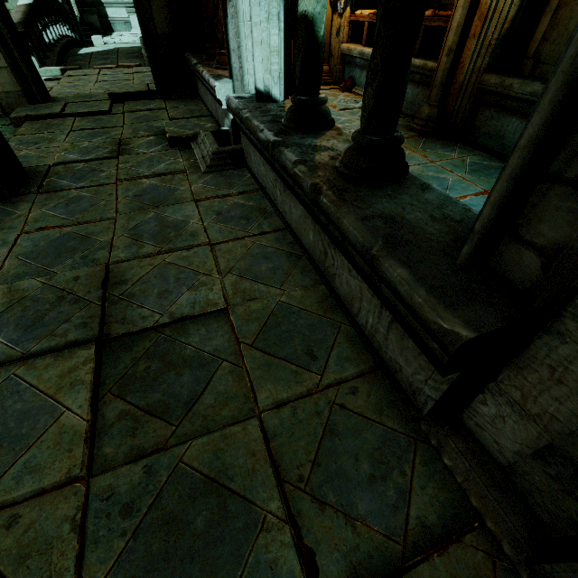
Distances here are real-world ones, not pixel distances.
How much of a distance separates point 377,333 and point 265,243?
1.34 m

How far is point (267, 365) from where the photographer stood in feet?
5.55

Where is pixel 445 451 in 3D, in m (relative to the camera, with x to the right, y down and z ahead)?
(0.72, 0.74, 1.32)

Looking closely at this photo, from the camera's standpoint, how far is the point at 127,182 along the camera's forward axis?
340cm

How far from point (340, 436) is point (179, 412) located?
33.3 inches

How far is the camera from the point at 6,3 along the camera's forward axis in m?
15.6

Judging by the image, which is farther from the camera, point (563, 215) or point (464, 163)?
point (464, 163)

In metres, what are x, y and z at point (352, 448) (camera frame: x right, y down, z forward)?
(0.31, 0.77, 1.40)

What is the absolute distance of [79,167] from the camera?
145 inches

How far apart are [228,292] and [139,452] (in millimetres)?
1105

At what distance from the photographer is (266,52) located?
2717mm

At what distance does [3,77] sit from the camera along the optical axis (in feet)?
17.4

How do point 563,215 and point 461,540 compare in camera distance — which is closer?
point 563,215

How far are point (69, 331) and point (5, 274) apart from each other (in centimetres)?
100

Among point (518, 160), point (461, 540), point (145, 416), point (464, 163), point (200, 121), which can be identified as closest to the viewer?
point (518, 160)

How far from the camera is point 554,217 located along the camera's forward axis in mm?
904

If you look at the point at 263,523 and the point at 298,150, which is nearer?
the point at 263,523

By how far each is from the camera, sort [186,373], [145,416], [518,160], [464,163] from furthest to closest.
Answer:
[464,163] → [186,373] → [145,416] → [518,160]

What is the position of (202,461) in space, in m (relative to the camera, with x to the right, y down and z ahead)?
(-0.40, 0.80, 1.33)

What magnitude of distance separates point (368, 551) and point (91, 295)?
2185 mm

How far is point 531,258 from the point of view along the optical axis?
0.99 metres

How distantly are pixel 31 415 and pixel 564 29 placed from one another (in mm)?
6265

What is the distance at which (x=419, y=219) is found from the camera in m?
1.39
